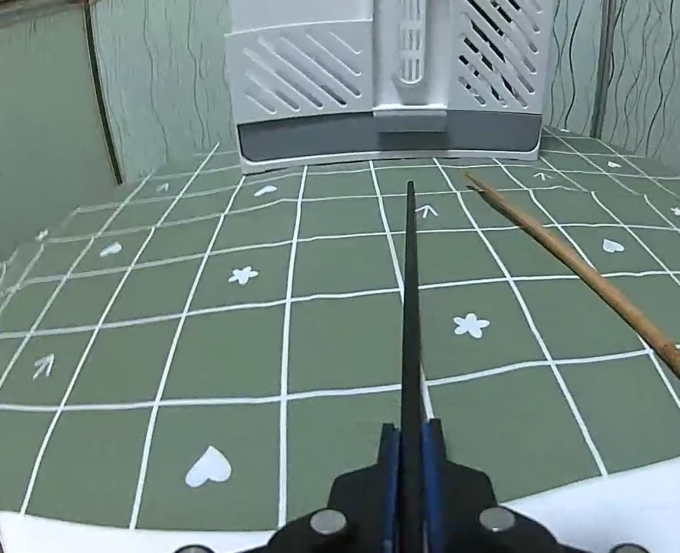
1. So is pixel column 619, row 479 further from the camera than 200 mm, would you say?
No.
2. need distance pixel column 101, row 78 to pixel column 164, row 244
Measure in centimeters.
Roughly 71.4 cm in a straight line.
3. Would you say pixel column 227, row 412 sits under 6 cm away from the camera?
No.
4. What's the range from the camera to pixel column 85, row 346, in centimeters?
Maybe 17.6 cm.
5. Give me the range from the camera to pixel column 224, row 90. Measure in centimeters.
Maybe 69.5 cm.
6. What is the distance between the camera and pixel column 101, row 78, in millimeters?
Around 711 mm.
